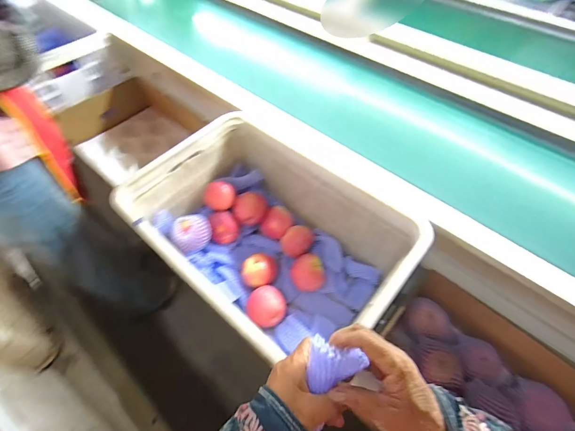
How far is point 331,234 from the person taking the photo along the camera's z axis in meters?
0.734

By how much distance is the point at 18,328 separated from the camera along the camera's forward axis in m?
0.681

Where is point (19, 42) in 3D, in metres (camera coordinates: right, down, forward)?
(-0.478, -0.309, 0.505)

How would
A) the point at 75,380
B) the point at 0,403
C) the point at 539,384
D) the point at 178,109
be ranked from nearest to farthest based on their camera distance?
the point at 0,403 → the point at 539,384 → the point at 75,380 → the point at 178,109

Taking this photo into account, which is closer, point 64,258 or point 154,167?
point 154,167

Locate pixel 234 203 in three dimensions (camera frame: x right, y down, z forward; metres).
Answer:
(-0.135, -0.031, 0.724)

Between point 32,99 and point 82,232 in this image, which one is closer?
point 32,99

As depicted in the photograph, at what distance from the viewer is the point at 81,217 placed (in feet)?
2.534

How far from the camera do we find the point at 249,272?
68.2 cm

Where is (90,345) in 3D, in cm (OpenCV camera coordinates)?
(-60.5, 39.7, 86.8)

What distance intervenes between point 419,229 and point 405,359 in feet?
0.971

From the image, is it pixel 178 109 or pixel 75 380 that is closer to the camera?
pixel 75 380

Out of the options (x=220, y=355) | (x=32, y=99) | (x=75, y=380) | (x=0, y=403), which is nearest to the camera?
(x=0, y=403)

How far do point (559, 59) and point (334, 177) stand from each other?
136.3cm

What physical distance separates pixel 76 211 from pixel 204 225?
1.214 feet

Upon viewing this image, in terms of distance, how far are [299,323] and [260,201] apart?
0.320 meters

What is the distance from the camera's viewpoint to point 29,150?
59.6 centimetres

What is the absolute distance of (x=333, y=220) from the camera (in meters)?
0.700

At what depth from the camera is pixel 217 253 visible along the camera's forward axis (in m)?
0.727

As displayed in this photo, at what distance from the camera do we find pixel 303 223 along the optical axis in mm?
776

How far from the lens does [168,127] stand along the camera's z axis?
1013mm

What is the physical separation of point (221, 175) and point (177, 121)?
1.240ft

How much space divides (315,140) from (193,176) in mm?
306
